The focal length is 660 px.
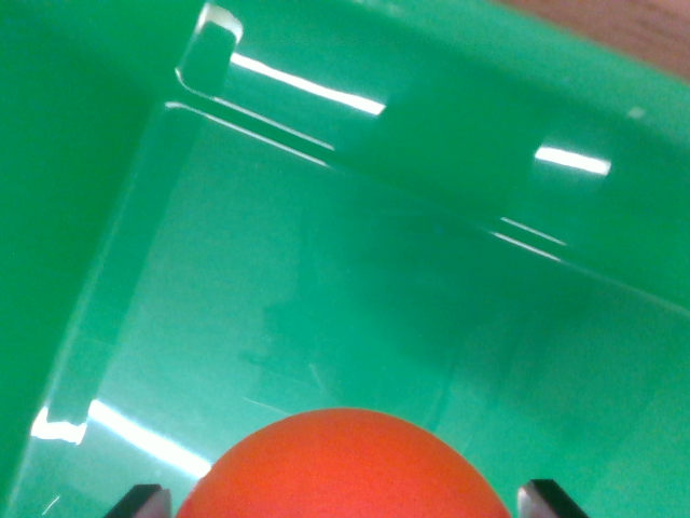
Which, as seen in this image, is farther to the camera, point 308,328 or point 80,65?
point 308,328

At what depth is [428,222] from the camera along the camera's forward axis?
0.25 meters

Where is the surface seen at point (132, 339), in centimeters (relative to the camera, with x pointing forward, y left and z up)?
(26.2, 8.6, -2.9)

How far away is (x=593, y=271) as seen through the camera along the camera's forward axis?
25.1 cm

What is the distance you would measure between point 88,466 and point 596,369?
0.669ft

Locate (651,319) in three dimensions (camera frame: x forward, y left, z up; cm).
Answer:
(25.2, -11.5, -2.0)

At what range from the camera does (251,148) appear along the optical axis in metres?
0.25

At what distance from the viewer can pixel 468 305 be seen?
0.837 ft

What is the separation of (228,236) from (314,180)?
4.0 cm

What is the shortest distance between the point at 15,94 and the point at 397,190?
13.1cm

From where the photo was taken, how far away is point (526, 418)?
0.26m

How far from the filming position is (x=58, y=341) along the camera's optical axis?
0.860 ft

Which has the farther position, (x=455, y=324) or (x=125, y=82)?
(x=455, y=324)

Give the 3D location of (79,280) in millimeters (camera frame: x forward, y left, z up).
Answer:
(258, 105, -5)

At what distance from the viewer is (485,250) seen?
0.830ft

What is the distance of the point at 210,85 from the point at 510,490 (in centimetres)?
19.1

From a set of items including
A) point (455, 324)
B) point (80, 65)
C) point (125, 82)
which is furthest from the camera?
point (455, 324)

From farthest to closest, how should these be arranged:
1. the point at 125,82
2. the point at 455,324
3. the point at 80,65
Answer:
the point at 455,324, the point at 125,82, the point at 80,65

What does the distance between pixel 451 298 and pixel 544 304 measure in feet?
0.12

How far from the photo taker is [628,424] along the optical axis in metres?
0.26

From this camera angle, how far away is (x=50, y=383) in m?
0.27

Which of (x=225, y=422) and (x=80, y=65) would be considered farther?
(x=225, y=422)

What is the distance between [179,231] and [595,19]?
0.18 m
